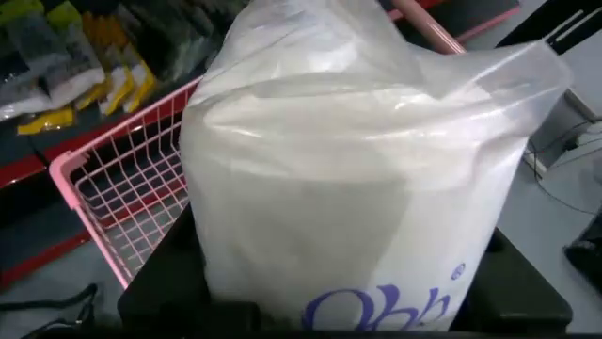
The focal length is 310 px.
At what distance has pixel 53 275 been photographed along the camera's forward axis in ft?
3.150

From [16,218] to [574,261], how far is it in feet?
7.588

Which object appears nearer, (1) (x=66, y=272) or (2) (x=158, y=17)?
(2) (x=158, y=17)

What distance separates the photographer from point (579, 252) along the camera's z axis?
1478 millimetres

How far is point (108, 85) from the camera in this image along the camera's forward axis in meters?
0.657

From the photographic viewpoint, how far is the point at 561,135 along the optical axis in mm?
1750

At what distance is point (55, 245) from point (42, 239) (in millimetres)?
40

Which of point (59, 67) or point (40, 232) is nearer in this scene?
point (59, 67)

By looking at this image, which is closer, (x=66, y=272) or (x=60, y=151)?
(x=60, y=151)

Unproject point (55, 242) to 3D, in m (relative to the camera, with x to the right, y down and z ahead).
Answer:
(-0.747, 0.221, 0.940)

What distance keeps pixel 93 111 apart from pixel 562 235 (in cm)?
206.1

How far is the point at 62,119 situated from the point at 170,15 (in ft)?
1.148

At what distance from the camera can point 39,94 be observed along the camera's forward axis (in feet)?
2.077

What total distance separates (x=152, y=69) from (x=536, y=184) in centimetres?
187.8

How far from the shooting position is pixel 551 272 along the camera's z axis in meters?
1.477

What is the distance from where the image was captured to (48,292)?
37.21 inches

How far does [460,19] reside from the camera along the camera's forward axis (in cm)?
185.2

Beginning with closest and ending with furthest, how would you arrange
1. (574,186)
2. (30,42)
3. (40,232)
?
(30,42) < (40,232) < (574,186)

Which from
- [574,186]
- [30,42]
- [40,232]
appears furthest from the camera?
[574,186]

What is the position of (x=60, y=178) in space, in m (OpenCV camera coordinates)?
(-0.330, 0.011, 0.424)

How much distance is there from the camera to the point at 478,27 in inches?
74.65

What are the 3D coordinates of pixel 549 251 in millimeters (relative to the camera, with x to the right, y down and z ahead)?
(1251, 405, 1515)

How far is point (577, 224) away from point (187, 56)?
201.5cm
